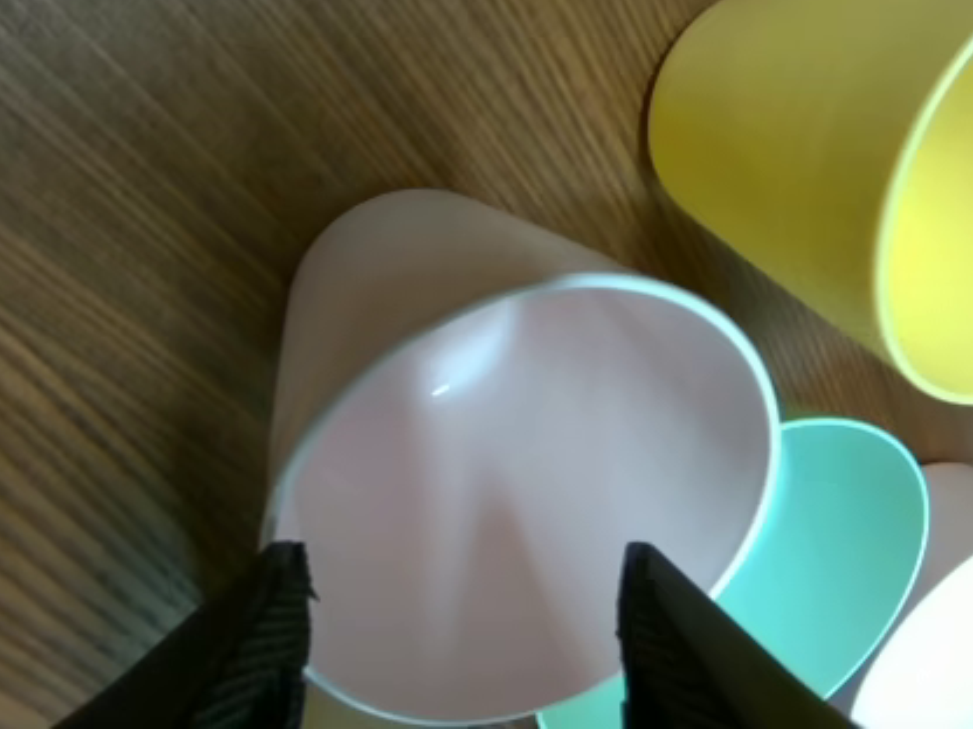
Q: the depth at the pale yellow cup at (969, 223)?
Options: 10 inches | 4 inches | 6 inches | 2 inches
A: 6 inches
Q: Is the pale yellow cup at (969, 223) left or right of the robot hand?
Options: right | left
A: right
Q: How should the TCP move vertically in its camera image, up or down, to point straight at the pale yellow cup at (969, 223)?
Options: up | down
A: up
